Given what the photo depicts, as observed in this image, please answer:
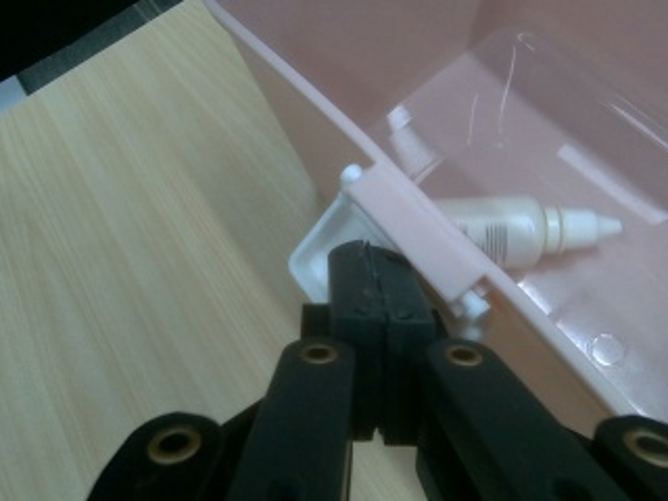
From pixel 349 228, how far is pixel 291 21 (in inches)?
4.89

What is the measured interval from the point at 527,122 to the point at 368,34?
0.095 meters

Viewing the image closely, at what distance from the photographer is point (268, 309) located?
21.8 centimetres

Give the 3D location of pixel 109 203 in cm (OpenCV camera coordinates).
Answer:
(-12.8, -2.7, 25.4)

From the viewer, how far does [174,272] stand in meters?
0.233

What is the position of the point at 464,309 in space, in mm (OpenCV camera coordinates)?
(22, 10, 79)

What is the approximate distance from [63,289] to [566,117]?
0.912 feet

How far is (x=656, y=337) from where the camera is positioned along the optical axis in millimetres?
191

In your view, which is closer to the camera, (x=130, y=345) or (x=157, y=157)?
(x=130, y=345)

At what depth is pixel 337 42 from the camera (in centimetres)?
20.2

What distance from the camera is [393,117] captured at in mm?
249

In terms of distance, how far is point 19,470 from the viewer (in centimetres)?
20.5

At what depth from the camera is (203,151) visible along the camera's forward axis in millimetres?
260

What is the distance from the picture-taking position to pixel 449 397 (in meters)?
0.062

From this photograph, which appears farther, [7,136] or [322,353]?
[7,136]

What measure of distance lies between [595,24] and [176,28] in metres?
0.248

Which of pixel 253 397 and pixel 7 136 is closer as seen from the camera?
pixel 253 397

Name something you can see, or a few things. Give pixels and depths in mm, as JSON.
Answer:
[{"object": "pink box", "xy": [424, 224], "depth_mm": 80}]
